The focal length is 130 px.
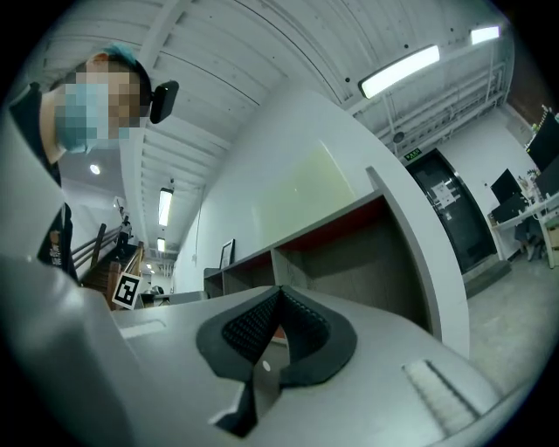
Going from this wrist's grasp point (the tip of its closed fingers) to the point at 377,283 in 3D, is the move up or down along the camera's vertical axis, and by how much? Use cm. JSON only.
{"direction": "down", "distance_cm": 8.4}

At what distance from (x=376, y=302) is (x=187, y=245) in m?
2.998

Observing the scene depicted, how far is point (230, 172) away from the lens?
1169 mm

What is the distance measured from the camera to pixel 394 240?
9.22 inches

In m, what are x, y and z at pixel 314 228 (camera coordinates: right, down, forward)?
(0.061, 0.013, 0.243)

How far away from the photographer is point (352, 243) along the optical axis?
30.3 centimetres

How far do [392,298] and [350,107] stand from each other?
6.122ft

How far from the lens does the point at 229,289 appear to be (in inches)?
18.10

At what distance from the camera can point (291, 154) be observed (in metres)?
0.569

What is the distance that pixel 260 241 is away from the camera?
583 mm

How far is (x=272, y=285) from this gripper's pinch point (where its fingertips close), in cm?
39.8

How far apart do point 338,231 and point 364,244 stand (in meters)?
0.076

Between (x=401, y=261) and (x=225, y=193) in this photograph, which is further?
(x=225, y=193)

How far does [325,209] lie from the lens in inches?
15.15

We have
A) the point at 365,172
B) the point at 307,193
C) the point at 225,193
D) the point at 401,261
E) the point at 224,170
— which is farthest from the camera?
the point at 224,170

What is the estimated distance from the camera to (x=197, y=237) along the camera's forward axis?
1613mm

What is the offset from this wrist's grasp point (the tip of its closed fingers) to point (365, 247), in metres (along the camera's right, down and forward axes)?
(0.204, 0.009, 0.171)

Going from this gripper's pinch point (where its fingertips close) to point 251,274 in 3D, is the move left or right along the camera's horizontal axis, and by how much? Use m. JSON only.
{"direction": "left", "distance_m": 0.130}

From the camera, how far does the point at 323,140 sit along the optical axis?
44.8cm

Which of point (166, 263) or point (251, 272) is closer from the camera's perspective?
point (251, 272)

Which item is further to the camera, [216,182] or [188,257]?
[188,257]

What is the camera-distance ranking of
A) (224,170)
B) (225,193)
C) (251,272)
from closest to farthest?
(251,272) < (225,193) < (224,170)

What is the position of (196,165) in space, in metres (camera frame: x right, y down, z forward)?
(-1.330, -0.867, 1.747)

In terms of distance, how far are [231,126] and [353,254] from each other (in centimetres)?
183.3

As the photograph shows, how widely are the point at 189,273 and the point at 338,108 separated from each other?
8.206 ft

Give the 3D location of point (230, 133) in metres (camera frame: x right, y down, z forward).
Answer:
(-0.651, -1.113, 1.420)

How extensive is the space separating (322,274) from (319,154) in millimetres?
409
